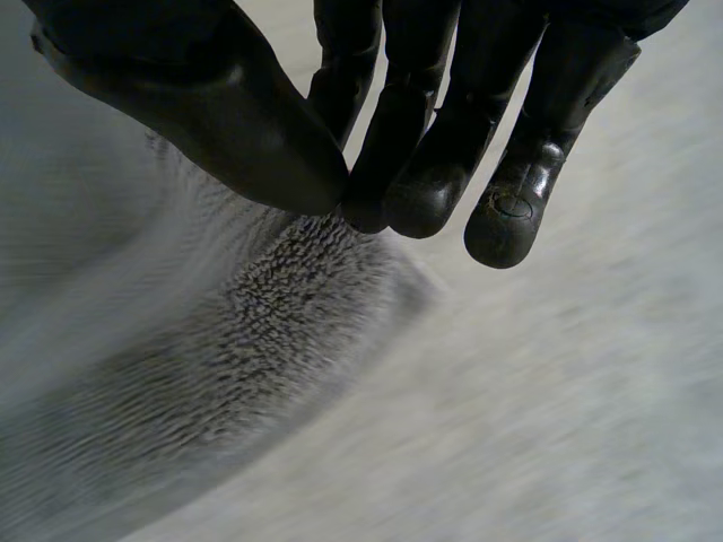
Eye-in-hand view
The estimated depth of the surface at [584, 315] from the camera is 666 mm.
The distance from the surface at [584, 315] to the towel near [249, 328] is 489 mm.
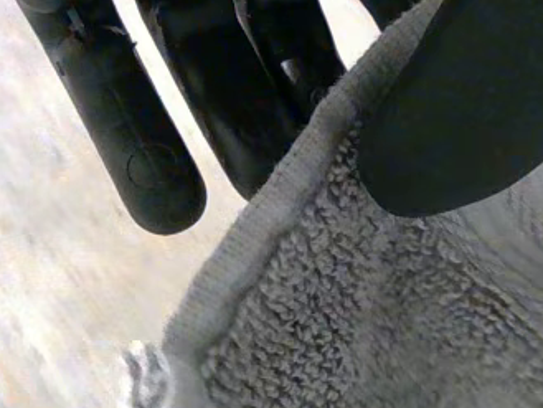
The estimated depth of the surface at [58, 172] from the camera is 657 mm.
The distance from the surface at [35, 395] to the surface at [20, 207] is 181 mm.
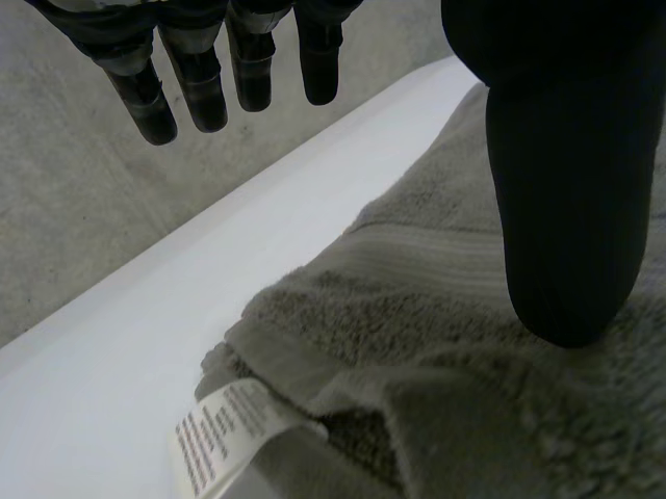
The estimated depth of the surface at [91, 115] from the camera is 576 mm.
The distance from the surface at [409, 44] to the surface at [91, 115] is 669 mm.
